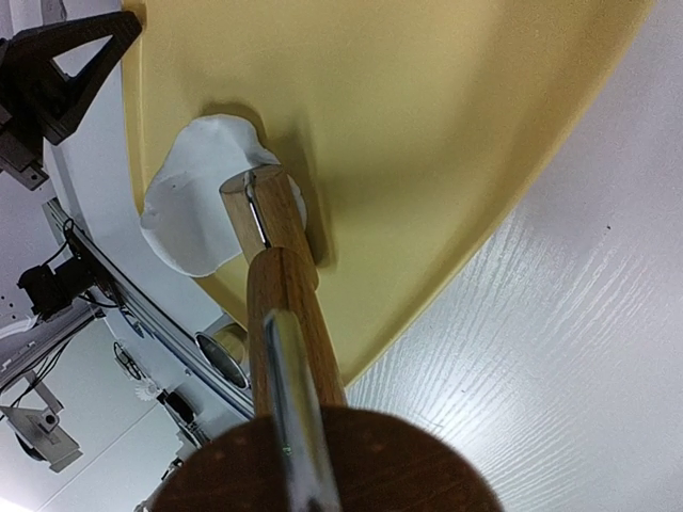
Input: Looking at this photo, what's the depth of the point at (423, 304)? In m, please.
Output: 0.15 m
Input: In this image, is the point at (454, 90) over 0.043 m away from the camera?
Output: Yes
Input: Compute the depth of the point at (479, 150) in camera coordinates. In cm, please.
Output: 11 cm
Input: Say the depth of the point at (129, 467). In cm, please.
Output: 150 cm
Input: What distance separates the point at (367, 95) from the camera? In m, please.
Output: 0.12 m
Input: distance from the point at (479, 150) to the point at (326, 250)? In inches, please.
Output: 4 in
